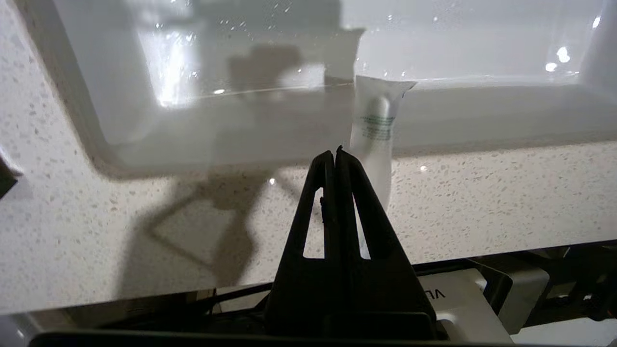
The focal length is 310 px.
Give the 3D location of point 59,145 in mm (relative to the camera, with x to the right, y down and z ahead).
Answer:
(-161, -21, 201)

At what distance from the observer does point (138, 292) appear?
0.917 ft

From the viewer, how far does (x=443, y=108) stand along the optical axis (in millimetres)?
306

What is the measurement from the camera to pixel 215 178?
234 mm

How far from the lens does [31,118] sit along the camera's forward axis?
19.0 centimetres

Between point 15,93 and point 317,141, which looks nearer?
point 15,93

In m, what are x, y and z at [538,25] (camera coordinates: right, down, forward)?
(0.237, -0.157, 0.320)

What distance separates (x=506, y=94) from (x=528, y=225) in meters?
0.136

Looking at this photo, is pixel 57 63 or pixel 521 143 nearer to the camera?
pixel 57 63

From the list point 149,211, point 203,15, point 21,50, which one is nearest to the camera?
point 21,50

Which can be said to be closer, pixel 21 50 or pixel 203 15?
pixel 21 50

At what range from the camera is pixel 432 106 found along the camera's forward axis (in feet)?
1.014

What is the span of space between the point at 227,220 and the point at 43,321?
20.1cm

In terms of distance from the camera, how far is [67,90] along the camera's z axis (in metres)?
0.196

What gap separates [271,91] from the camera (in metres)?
0.317

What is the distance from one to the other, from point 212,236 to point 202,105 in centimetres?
13.1

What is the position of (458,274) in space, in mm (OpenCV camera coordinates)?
(195, 126, 406)

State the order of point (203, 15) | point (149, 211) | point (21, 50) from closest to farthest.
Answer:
point (21, 50) < point (149, 211) < point (203, 15)

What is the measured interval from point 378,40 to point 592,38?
0.748ft

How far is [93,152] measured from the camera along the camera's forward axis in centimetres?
21.7

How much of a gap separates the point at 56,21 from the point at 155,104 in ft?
0.372

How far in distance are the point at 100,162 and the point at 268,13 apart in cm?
18.6

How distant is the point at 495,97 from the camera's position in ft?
1.053
